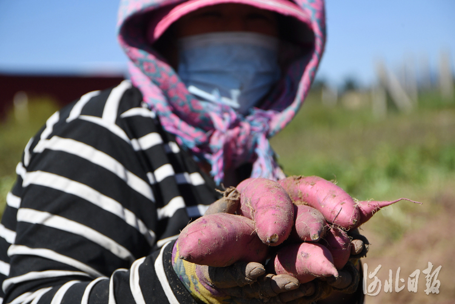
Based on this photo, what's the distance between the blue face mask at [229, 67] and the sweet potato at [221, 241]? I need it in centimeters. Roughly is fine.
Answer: around 31 centimeters
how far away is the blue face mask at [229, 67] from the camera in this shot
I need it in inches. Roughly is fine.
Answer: around 30 inches
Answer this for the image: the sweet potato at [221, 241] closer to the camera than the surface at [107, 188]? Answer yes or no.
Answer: yes
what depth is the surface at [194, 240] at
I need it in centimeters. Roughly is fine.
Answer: around 53 centimeters
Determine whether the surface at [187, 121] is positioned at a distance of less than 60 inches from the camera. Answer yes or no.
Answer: yes
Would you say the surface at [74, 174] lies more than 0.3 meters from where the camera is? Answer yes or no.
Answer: yes
